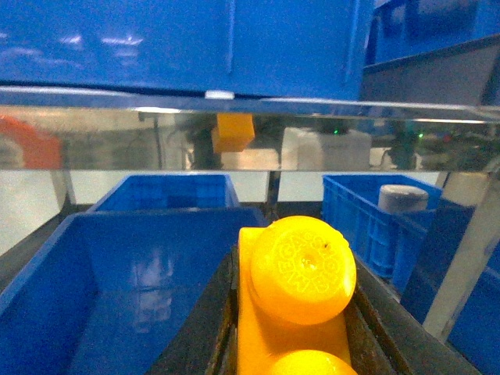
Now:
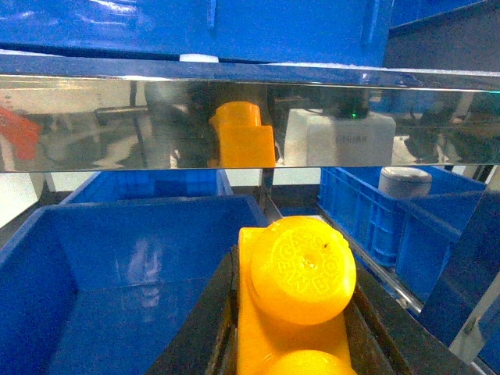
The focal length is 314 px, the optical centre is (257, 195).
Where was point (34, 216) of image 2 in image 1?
[66, 221]
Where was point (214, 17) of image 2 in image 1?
[231, 64]
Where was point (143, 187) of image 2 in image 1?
[157, 201]
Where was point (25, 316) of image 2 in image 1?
[57, 308]
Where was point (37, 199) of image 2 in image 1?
[59, 211]
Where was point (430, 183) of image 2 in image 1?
[426, 200]
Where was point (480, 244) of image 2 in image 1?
[441, 240]
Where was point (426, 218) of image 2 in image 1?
[417, 230]
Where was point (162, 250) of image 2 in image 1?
[175, 256]
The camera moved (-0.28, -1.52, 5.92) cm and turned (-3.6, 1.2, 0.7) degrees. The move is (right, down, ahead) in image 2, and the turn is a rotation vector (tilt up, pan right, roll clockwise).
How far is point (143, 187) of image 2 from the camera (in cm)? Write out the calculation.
In image 1: (157, 201)
Lens distortion: small
Without the rotation = (157, 201) rotated by (3.6, -1.2, -0.7) degrees = (150, 183)
Disparity in x = 150 - 143 = 7 px, too small to triangulate
Depth: about 99.0 cm
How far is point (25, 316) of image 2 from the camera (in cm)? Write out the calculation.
In image 1: (57, 308)
Lens distortion: small
Without the rotation = (57, 308) rotated by (3.6, -1.2, -0.7) degrees = (53, 290)
Disparity in x = 53 - 25 = 28 px
Pixels from centre = 53 - 257 = -204 px
Depth = (focal length * move right - pixels from centre * move ahead) / disparity = (314 * (-0.28) - (-204) * 5.92) / 28 = (-87.92 - (-1207.68)) / 28 = 1119.76 / 28 = 40.0 cm
